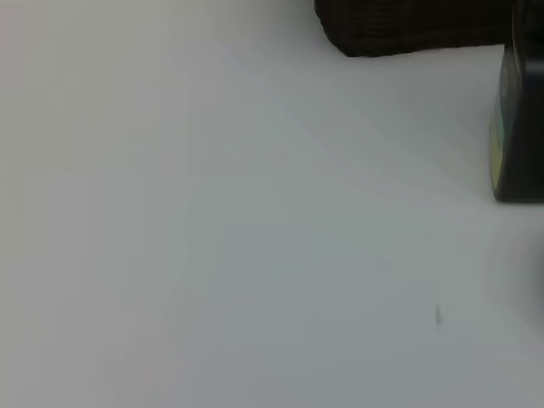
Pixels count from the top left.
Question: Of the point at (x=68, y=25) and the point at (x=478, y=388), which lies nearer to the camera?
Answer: the point at (x=478, y=388)

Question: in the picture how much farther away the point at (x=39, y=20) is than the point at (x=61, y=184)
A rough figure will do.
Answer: 0.09 meters

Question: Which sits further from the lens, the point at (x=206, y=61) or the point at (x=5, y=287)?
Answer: the point at (x=206, y=61)

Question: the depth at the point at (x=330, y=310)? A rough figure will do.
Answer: 0.41 meters

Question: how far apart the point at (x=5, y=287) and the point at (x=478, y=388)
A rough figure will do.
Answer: 0.25 meters

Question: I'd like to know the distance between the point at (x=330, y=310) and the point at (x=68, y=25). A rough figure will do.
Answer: 0.28 meters

